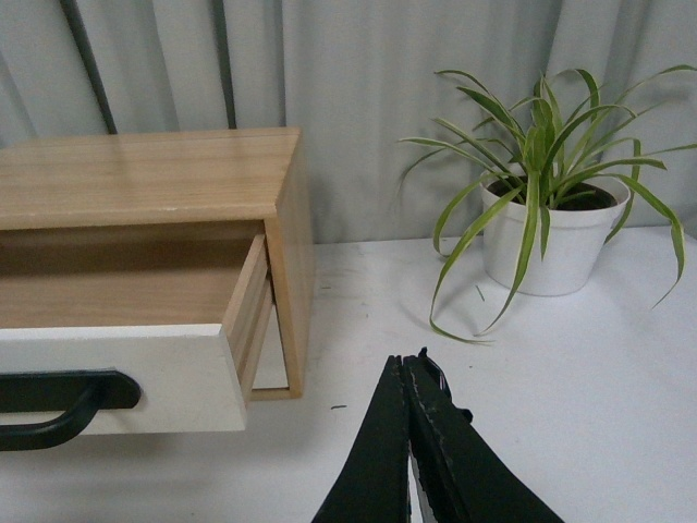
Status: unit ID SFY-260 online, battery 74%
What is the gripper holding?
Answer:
Nothing
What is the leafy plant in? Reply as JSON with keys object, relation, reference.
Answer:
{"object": "leafy plant", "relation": "in", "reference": "white pot"}
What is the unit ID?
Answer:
SFY-260
Please identify which of the drawer at (120, 376) and the point at (435, 282) is nearest the camera.
Answer:
The drawer at (120, 376), I think.
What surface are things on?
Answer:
A white tabletop
